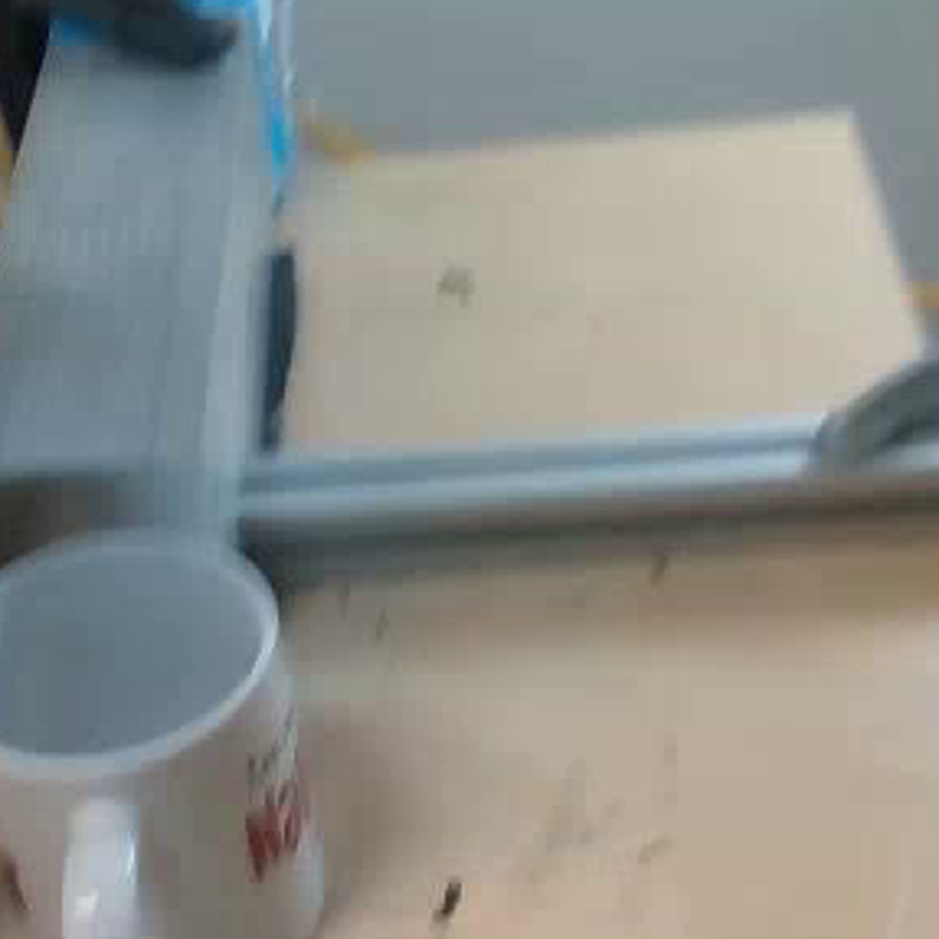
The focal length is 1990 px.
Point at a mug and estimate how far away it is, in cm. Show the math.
Pixel: (135, 767)
Edges: (13, 869), (296, 727)
Size in pixels = sqrt((296 - 13)**2 + (869 - 727)**2) = 317 px
Real size ~ 7.3 cm
Distance = focal length * real size / size in pixels = 1990 * 7.3 / 317 = 45.8 cm
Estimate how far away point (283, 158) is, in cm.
80.6
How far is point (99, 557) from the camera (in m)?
0.492
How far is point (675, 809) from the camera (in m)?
0.530
